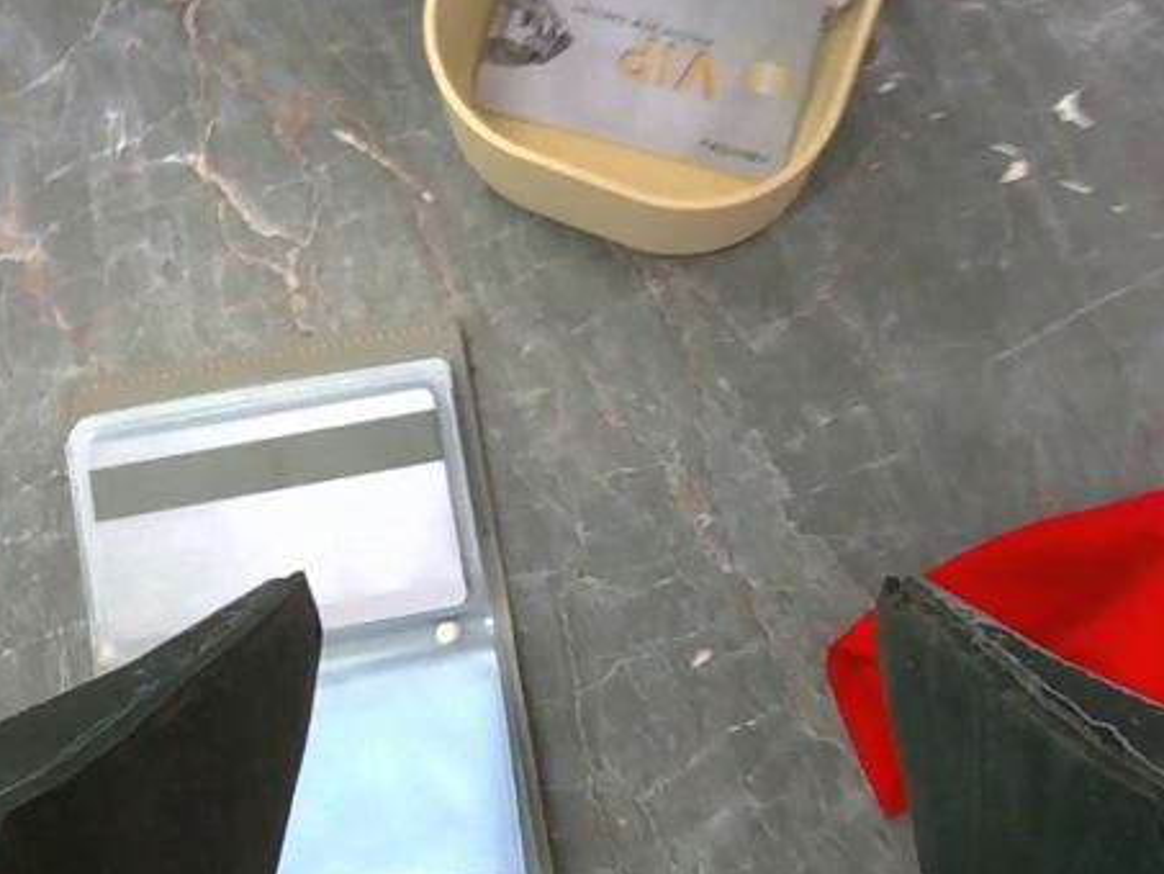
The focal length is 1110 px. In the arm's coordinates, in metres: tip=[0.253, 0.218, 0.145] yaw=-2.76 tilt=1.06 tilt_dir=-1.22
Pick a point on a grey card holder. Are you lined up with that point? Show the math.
Grey card holder: at (281, 458)
Spot straight below the gripper: (565, 628)
Gap right in the picture ≈ -0.070 m
Gap up in the picture ≈ 0.041 m
Picture right, in the arm's axes = (cos(yaw), sin(yaw)) = (cos(-2.76), sin(-2.76)) = (-0.928, -0.372)
Picture up, in the arm's axes = (-sin(yaw), cos(yaw)) = (0.372, -0.928)
Move = gap right × picture right + gap up × picture up = -0.070 × (-0.928, -0.372) + 0.041 × (0.372, -0.928) = (0.080, -0.012) m
Target = tip + move = (0.253, 0.218) + (0.080, -0.012) = (0.333, 0.206) m
Length of the move = √(0.080² + (-0.012)²) = 0.081 m
Lined up (within 0.02 m)? 0.081 ≥ 0.02, so no
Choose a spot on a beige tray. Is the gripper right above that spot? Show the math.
Beige tray: at (638, 199)
Spot straight below the gripper: (565, 628)
Gap right in the picture ≈ 0.015 m
Gap up in the picture ≈ 0.097 m
Picture right, in the arm's axes = (cos(yaw), sin(yaw)) = (cos(-2.76), sin(-2.76)) = (-0.928, -0.372)
Picture up, in the arm's axes = (-sin(yaw), cos(yaw)) = (0.372, -0.928)
Move = gap right × picture right + gap up × picture up = 0.015 × (-0.928, -0.372) + 0.097 × (0.372, -0.928) = (0.022, -0.096) m
Target = tip + move = (0.253, 0.218) + (0.022, -0.096) = (0.275, 0.122) m
Length of the move = √(0.022² + (-0.096)²) = 0.098 m
Lined up (within 0.02 m)? 0.098 ≥ 0.02, so no
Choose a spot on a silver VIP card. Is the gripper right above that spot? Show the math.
Silver VIP card: at (653, 44)
Spot straight below the gripper: (565, 628)
Gap right in the picture ≈ 0.022 m
Gap up in the picture ≈ 0.154 m
Picture right, in the arm's axes = (cos(yaw), sin(yaw)) = (cos(-2.76), sin(-2.76)) = (-0.928, -0.372)
Picture up, in the arm's axes = (-sin(yaw), cos(yaw)) = (0.372, -0.928)
Move = gap right × picture right + gap up × picture up = 0.022 × (-0.928, -0.372) + 0.154 × (0.372, -0.928) = (0.037, -0.151) m
Target = tip + move = (0.253, 0.218) + (0.037, -0.151) = (0.290, 0.067) m
Length of the move = √(0.037² + (-0.151)²) = 0.155 m
Lined up (within 0.02 m)? 0.155 ≥ 0.02, so no
